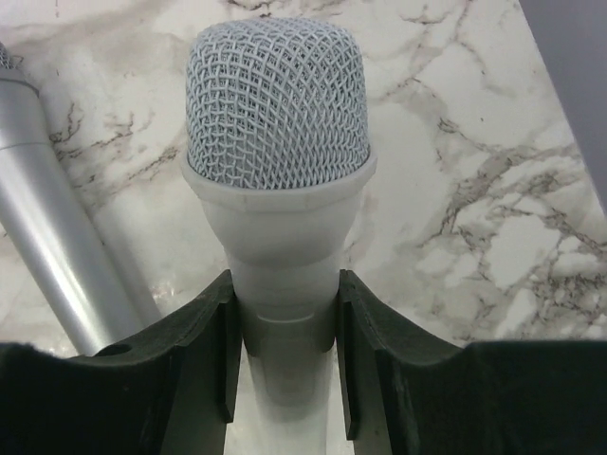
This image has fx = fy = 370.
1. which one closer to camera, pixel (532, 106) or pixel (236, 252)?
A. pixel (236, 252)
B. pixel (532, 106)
A
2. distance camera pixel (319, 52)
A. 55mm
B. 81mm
B
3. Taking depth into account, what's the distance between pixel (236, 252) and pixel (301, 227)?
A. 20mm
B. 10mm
A
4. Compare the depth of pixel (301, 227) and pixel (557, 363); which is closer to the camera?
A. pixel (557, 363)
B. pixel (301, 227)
A
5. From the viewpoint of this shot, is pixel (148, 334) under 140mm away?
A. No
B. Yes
B
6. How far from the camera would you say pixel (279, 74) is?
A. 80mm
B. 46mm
A
